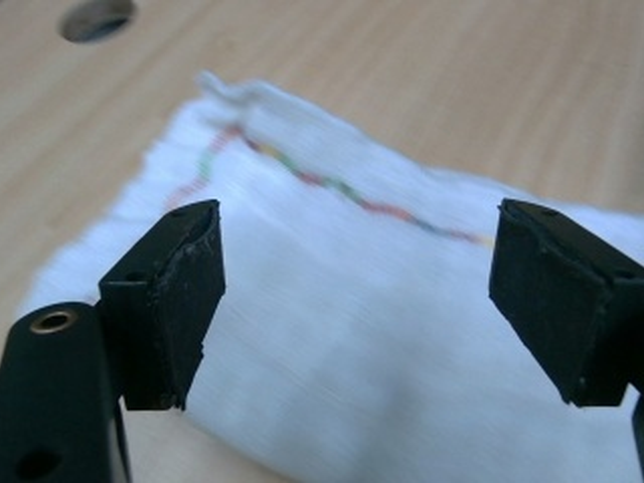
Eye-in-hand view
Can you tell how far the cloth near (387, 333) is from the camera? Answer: 163 millimetres.
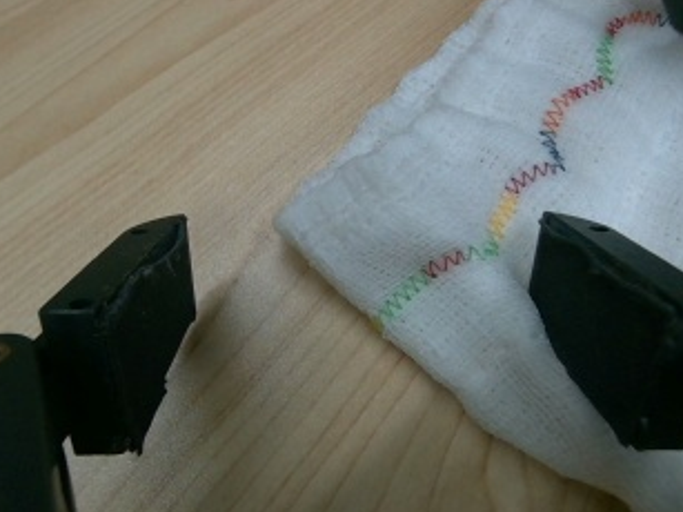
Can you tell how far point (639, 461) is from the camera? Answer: 77 millimetres.
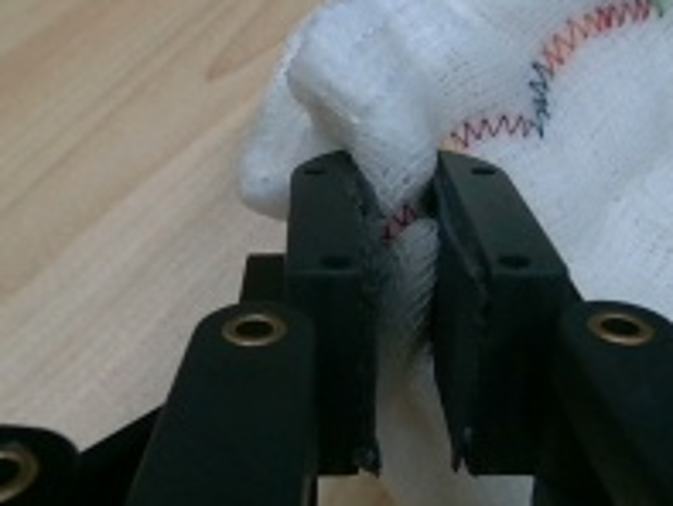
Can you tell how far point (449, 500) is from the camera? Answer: 91 millimetres.
